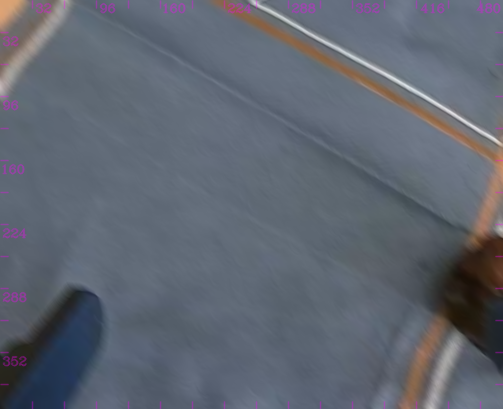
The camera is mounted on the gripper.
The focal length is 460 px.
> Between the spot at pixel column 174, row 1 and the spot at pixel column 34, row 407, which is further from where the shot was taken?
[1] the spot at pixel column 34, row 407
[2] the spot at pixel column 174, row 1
[2] the spot at pixel column 174, row 1
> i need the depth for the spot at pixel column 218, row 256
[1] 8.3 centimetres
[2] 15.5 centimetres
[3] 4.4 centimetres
[2] 15.5 centimetres
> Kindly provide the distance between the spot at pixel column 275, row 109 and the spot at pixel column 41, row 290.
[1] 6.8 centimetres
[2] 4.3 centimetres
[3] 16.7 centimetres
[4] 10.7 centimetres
[4] 10.7 centimetres
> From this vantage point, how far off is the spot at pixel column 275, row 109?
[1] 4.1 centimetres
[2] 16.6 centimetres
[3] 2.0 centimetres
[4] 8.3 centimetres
[2] 16.6 centimetres
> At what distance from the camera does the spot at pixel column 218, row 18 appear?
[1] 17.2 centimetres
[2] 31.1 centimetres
[1] 17.2 centimetres
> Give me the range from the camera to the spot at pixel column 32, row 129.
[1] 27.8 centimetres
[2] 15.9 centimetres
[2] 15.9 centimetres
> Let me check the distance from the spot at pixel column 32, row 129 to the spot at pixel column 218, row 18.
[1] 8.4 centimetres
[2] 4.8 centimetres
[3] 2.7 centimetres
[1] 8.4 centimetres
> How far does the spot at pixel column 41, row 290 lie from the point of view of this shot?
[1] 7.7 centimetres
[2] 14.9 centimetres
[2] 14.9 centimetres
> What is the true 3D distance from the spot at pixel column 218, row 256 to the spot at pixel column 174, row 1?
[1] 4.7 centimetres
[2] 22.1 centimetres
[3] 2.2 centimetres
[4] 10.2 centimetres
[4] 10.2 centimetres
